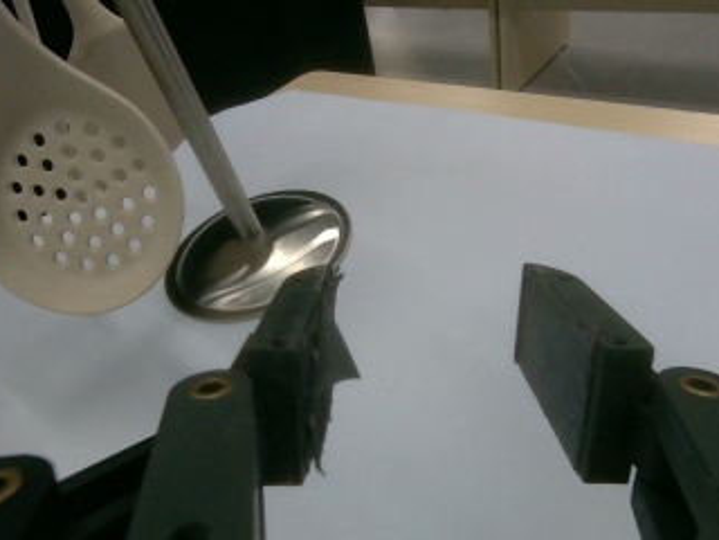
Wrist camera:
**Question:** I need to know: is the white table at x=583, y=192 over 21 cm from the camera? Write 1 for yes and 0 for no.
**Answer:** 1

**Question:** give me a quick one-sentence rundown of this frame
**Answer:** A dark two-jaw gripper is open over a white surface, with a cream perforated utensil and a metal rod on a shiny round base at the left.

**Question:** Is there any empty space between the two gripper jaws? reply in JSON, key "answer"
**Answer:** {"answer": "yes"}

**Question:** Any idea how far the white table at x=583, y=192 is from the perforated cream skimmer at x=66, y=212?
**Answer:** About 31.5 cm apart.

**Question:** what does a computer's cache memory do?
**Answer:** It keeps frequently used data close to the processor so it can be accessed faster.

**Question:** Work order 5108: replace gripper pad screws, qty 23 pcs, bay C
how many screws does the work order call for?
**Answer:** The work order calls for 23 pcs.

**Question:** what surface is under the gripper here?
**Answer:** White tabletop with a wood-coloured edge

**Question:** what is distance of the surface at x=643, y=100 to the camera
**Answer:** 153.3 cm, roughly.

**Question:** Which of the perforated cream skimmer at x=66, y=212 and the metal rod at x=187, y=124 is at the front, depth-wise?
**Answer:** Going with the perforated cream skimmer.

